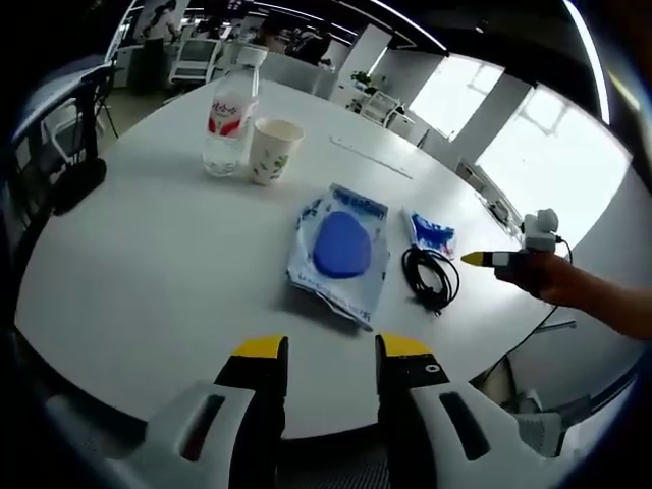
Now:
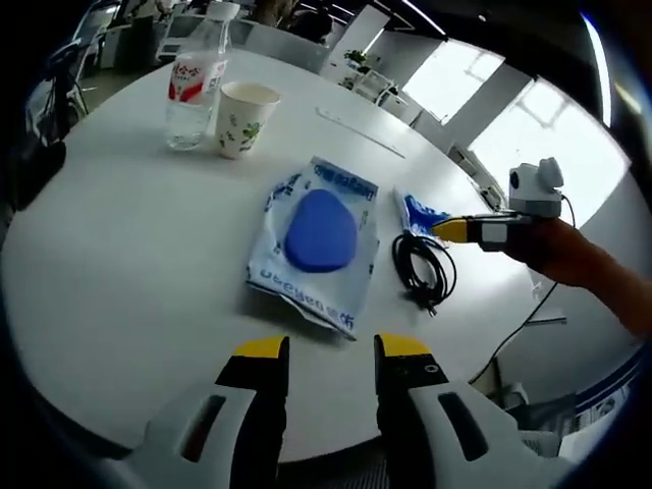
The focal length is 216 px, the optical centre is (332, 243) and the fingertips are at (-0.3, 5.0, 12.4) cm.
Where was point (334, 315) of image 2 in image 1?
[355, 310]
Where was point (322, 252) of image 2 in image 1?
[343, 262]
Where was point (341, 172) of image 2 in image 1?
[356, 196]
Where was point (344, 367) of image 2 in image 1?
[359, 355]
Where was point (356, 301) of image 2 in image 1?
[371, 300]
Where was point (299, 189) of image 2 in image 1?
[321, 212]
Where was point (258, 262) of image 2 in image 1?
[295, 268]
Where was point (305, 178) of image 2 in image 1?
[326, 202]
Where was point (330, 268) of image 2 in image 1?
[350, 275]
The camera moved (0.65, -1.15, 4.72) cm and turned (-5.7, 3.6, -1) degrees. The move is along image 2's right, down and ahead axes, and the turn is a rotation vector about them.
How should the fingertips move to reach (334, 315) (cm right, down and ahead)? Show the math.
Match in image 1: (355, 310)
Lens distortion: small
With the camera's turn undone = (355, 310) rotated by (5.7, -3.6, 1) degrees = (340, 287)
Parallax in y = 287 - 315 = -28 px
Pixels from centre = 287 - 243 = 44 px
Depth = (focal length × move down - pixels from centre × move ahead) / parallax = (216 × (-1.15) - 44 × 4.72) / (-28) = (-248.4 - 207.68) / (-28) = -456.08 / (-28) = 16.3 cm
Right of the camera ≈ 0.1 cm
Down from the camera ≈ 5.7 cm
Offset = (right, down, depth) - fingertips = (0.1, 5.7, 16.3) - (-0.3, 5.0, 12.4) = (0.4, 0.7, 3.9) cm
Would the fingertips close on that exact spot? no
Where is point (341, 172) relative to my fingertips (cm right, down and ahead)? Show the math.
Match in image 1: (356, 196)
Lens distortion: small
With the camera's turn undone = (356, 196) rotated by (5.7, -3.6, 1) degrees = (344, 174)
Parallax in x = 344 - 341 = 3 px, too small to triangulate
Depth ≈ 27.1 cm
Right of the camera ≈ 1.2 cm
Down from the camera ≈ -9.2 cm
Offset = (right, down, depth) - fingertips = (1.2, -9.2, 27.1) - (-0.3, 5.0, 12.4) = (1.5, -14.2, 14.7) cm
Would the fingertips close on that exact spot? no
